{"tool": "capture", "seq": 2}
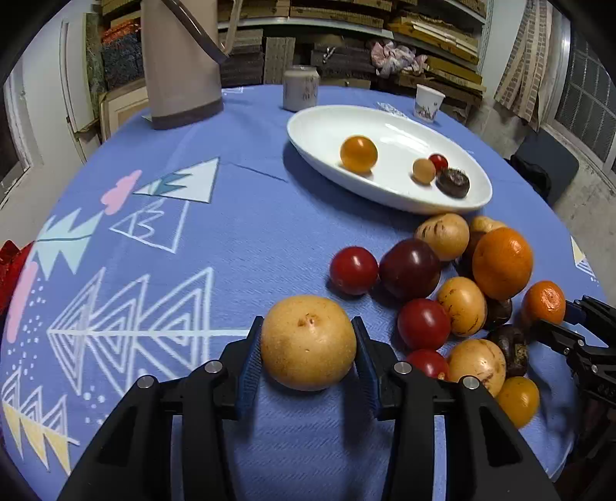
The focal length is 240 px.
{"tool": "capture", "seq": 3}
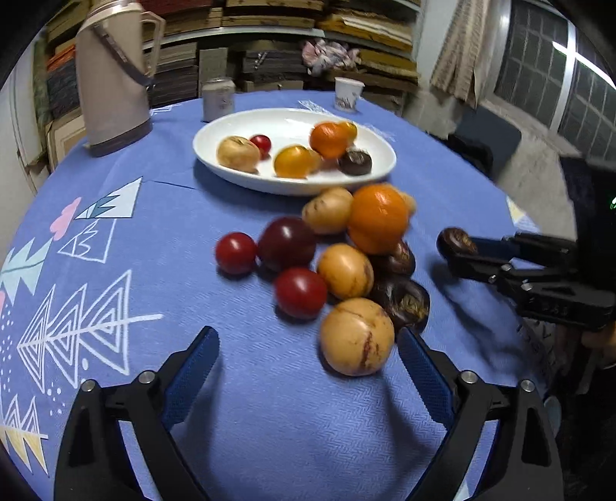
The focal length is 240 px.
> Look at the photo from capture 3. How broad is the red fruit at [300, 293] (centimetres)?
3.3 centimeters
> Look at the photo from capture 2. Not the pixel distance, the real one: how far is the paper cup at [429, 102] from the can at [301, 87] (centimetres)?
30.8 centimeters
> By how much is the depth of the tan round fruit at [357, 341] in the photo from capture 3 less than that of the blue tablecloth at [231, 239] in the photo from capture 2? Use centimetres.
6.0 centimeters
